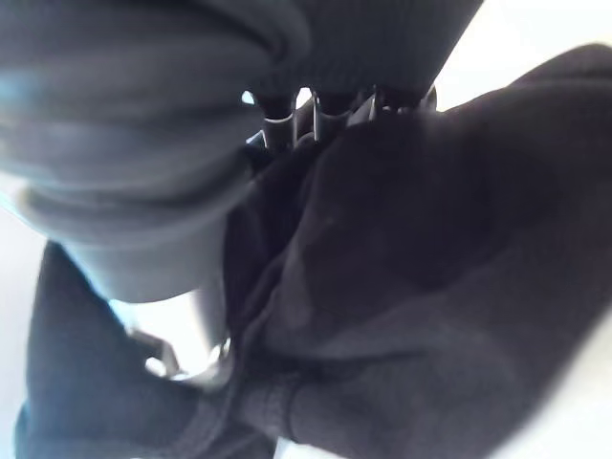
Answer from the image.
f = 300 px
Question: What depth would a depth sensor at the camera report for pixel (x=470, y=369)?
Answer: Approx. 9.2 centimeters

Question: Is it the case that pixel (x=260, y=350) lies farther from the camera than pixel (x=246, y=181)? Reply YES or NO.
Answer: YES

Question: Where along the depth axis is pixel (x=536, y=161), counting from the camera?
Answer: Approx. 7.6 centimeters

Question: How far is pixel (x=566, y=299) from me, looking through this camera?
Answer: Approx. 8.7 centimeters

Question: Pixel (x=470, y=369) is how far from pixel (x=536, y=161)?
Answer: Approx. 6.1 centimeters

